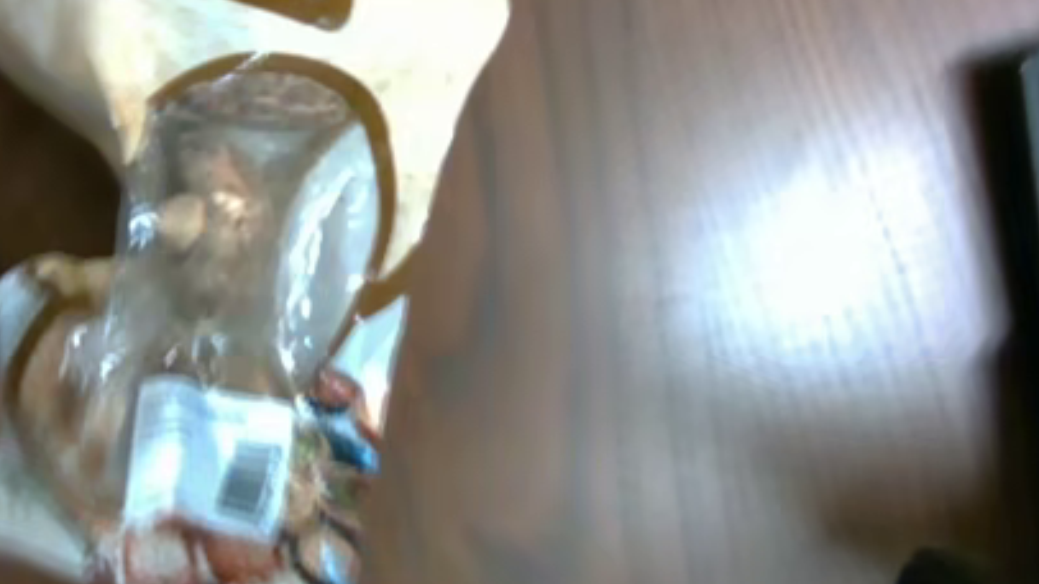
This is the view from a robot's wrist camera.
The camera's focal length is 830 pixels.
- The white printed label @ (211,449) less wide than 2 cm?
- Nope
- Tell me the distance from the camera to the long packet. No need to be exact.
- 19 cm
